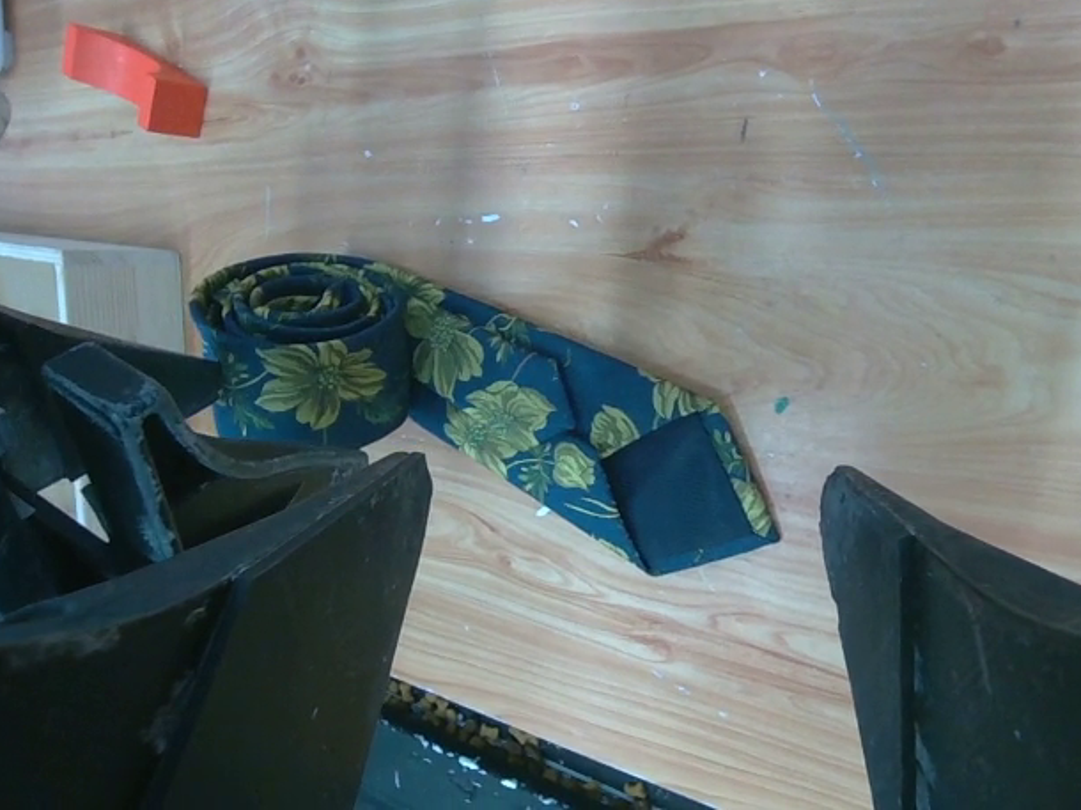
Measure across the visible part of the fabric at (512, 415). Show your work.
Physical size ≈ 20.9 cm
Opposite edges: (193, 313), (763, 496)
Apparent size = √((763 - 193)² + (496 - 313)²) = 599 px
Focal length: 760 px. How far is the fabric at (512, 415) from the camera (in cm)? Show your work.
Distance = focal length · physical size / apparent size = 760 · 20.9 / 599 = 26.5 cm
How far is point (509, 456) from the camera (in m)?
0.29
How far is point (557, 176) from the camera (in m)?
0.27
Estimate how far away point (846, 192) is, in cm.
22.7
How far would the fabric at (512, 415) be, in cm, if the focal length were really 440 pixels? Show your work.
Distance = focal length · physical size / apparent size = 440 · 20.9 / 599 = 15.4 cm
